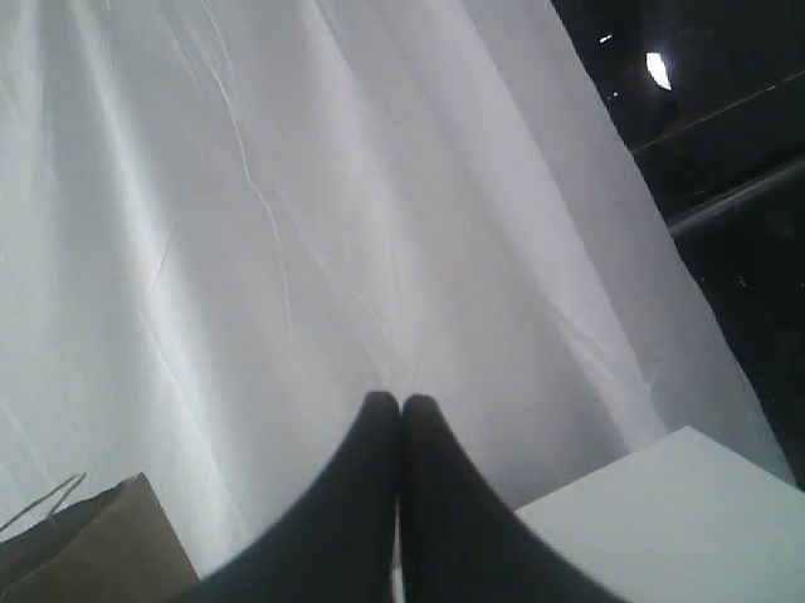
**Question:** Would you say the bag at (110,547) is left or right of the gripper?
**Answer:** left

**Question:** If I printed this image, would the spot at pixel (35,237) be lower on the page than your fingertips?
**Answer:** no

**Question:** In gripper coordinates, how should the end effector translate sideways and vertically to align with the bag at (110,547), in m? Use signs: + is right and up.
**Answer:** (-0.158, -0.188)

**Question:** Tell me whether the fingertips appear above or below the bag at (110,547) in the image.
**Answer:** above

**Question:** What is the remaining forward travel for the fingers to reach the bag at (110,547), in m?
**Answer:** 0.171

